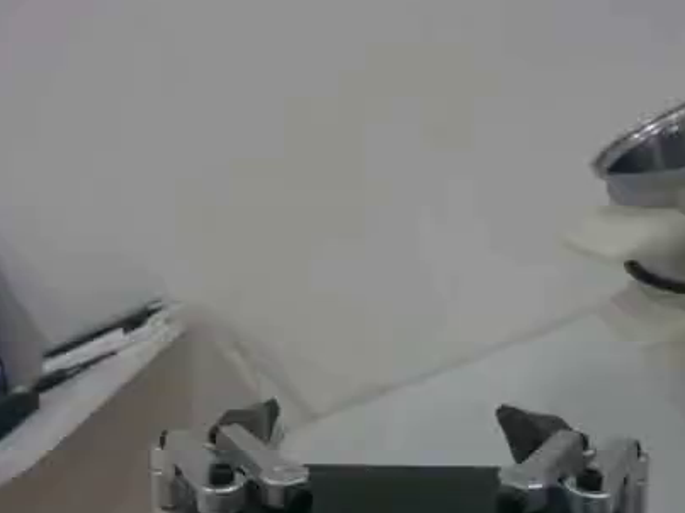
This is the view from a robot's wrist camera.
> Give an estimate of the distance between pixel (x=573, y=114) and pixel (x=181, y=293). (in m) Number only.
0.549
> I'd like the distance from the camera to pixel (x=519, y=85). (in m) Number only.
0.636
> Can you tell how far pixel (x=317, y=157) is from the camera (m)? Number only.
0.698
> How far is pixel (x=181, y=293) from where the picture was taken (m)? Number only.
0.778
> i need the depth for pixel (x=514, y=114)
(in m) Number only.
0.645
> Length of the straight line joining pixel (x=514, y=114) and pixel (x=317, y=157) (m)? Number only.
0.239
